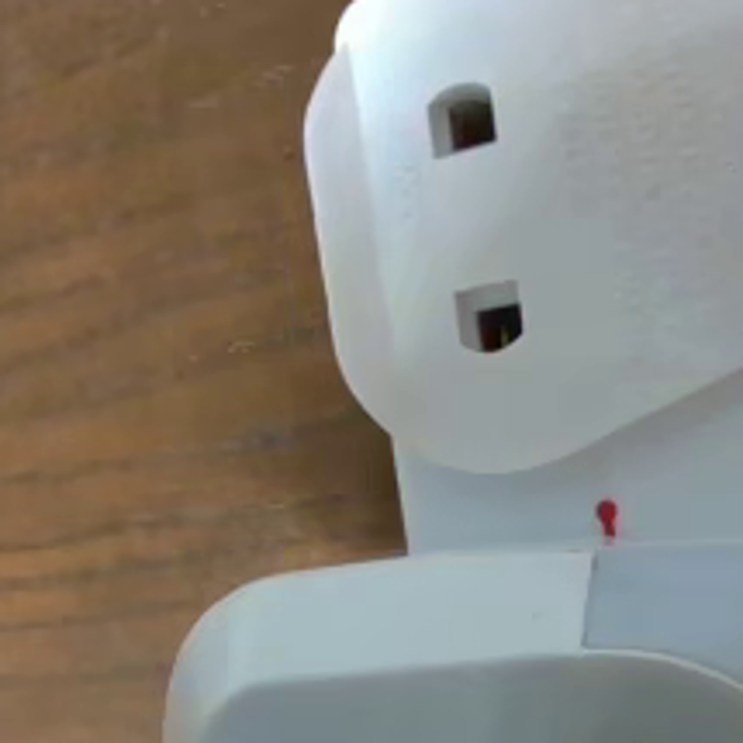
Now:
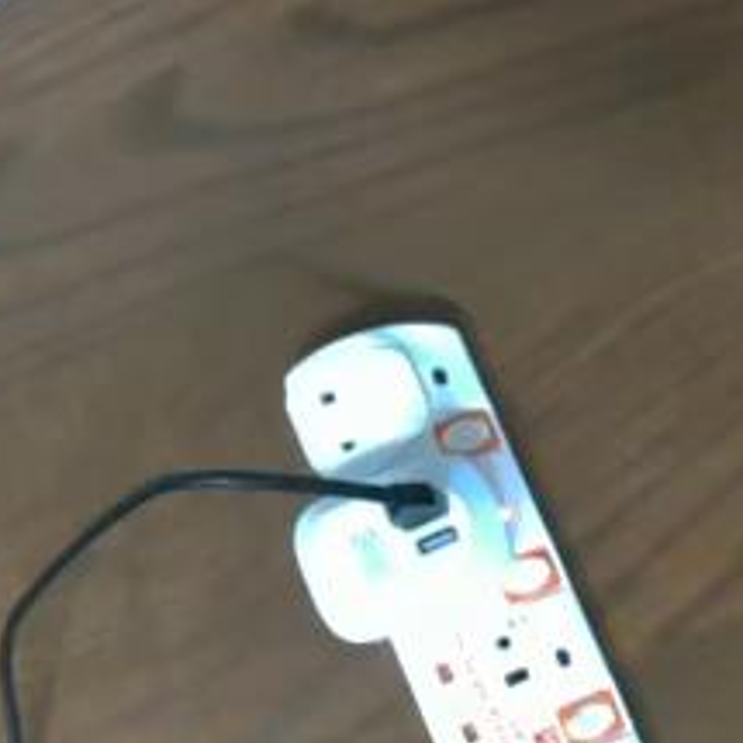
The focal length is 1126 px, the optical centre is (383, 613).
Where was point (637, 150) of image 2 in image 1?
out of view
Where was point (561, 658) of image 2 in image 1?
out of view
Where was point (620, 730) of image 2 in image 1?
out of view
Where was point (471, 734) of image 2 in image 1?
out of view
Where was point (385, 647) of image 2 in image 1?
out of view
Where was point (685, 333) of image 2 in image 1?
out of view
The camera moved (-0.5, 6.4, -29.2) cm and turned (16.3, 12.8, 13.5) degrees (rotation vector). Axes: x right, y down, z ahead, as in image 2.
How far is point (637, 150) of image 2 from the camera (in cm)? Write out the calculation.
Match in image 1: out of view, so can't triangulate
Depth by eye ≈ 42.3 cm
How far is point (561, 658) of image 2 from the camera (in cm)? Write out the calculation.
Match in image 1: out of view, so can't triangulate
Depth by eye ≈ 38.6 cm
